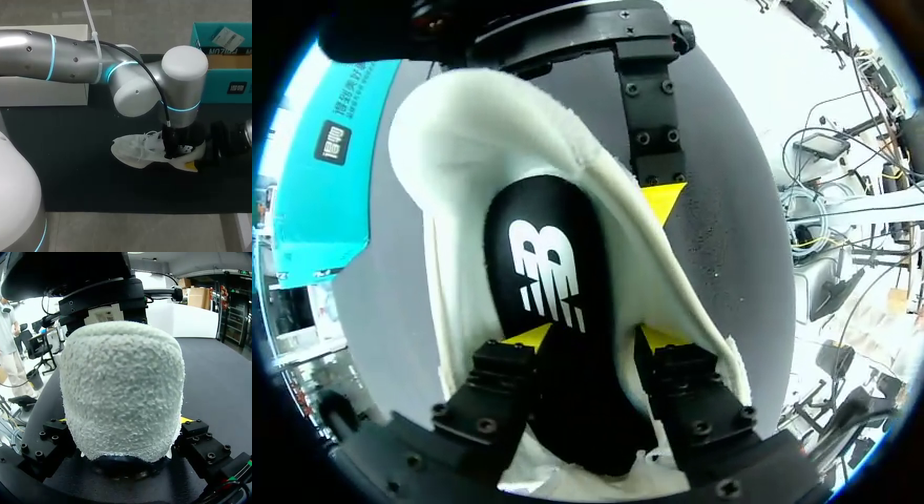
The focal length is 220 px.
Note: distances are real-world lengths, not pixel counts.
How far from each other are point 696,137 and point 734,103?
0.062 m

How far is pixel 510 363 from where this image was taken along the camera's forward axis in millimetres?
70

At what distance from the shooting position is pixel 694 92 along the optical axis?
0.429ft

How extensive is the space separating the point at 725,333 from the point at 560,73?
0.786 feet

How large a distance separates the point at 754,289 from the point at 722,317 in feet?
0.110

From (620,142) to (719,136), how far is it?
77 millimetres

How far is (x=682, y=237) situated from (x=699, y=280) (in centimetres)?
3.1

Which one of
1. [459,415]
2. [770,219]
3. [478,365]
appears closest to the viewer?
[459,415]

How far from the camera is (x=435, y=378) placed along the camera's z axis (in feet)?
0.514

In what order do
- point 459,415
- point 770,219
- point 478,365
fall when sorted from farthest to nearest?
point 770,219, point 478,365, point 459,415

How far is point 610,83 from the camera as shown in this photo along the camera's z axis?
0.137 m

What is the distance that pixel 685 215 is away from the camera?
133 millimetres

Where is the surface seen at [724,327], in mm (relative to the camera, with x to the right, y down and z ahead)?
(94, 58, 132)

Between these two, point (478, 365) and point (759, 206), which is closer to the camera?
point (478, 365)

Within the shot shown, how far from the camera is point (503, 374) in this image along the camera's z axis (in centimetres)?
6.8

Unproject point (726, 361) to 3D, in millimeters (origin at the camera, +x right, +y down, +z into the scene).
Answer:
(55, 47, 70)

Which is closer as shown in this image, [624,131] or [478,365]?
[478,365]

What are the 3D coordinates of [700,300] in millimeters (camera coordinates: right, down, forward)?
(73, 36, 133)

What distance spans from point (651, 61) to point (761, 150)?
0.129 meters

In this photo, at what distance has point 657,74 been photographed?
6.5 centimetres

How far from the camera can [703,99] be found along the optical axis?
5.13 inches

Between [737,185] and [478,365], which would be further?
[737,185]

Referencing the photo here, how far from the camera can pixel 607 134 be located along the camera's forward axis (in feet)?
0.451
